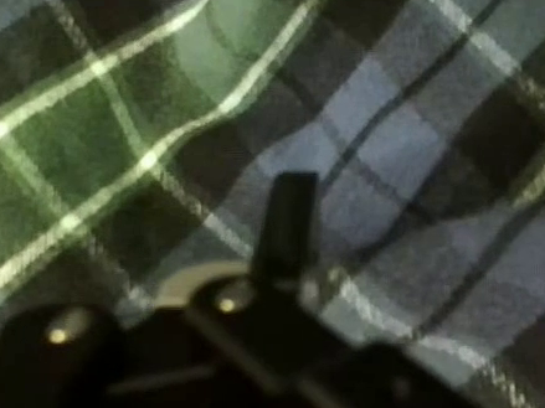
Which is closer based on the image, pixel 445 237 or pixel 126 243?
pixel 445 237

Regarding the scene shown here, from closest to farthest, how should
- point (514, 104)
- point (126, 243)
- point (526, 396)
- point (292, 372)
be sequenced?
point (292, 372)
point (526, 396)
point (514, 104)
point (126, 243)

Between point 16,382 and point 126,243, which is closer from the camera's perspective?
point 16,382

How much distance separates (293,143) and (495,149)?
0.055 meters

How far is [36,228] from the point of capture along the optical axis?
228 millimetres

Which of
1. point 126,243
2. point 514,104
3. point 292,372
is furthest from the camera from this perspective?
point 126,243

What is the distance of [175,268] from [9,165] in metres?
0.047

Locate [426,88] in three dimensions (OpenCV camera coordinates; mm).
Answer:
(37, -28, 215)

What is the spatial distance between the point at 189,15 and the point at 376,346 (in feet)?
0.540

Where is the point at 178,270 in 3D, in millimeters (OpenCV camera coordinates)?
(-22, 16, 233)

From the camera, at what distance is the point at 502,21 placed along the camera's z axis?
204 millimetres

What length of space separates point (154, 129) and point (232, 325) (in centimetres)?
14.2

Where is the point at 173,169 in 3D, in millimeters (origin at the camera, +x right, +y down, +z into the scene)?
(-25, -9, 245)

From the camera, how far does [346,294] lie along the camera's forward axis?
0.188 meters

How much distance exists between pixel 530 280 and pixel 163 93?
4.84 inches

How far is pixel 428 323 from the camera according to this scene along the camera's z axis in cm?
17.6

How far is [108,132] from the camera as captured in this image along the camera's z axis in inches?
9.50

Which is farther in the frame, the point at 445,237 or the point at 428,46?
the point at 428,46

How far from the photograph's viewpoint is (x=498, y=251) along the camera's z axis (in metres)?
0.166

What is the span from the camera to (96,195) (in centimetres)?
23.5

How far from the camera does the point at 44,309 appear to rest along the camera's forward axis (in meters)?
0.113

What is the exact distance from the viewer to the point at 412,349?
0.179 meters

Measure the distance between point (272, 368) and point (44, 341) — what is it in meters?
0.027
